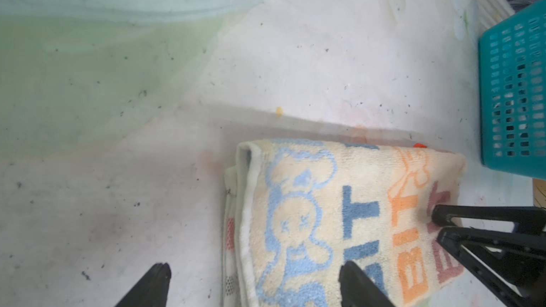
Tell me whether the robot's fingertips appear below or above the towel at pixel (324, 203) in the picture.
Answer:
below
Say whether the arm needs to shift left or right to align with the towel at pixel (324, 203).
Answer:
right
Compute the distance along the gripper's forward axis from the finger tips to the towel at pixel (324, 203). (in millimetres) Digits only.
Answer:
59
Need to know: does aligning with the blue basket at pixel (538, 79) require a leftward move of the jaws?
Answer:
no
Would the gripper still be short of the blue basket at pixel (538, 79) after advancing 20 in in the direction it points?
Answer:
no
